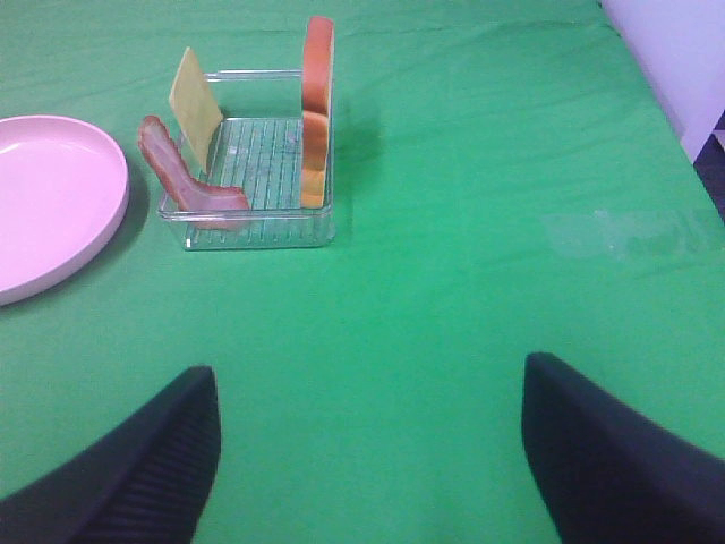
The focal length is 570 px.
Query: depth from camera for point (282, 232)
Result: 18.0 inches.
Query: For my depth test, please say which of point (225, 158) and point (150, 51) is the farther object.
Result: Point (150, 51).
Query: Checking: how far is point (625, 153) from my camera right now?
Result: 21.2 inches.
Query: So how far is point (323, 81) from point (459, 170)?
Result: 6.8 inches.
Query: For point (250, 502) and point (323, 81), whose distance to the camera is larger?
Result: Point (323, 81).
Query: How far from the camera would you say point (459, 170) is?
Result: 20.7 inches.
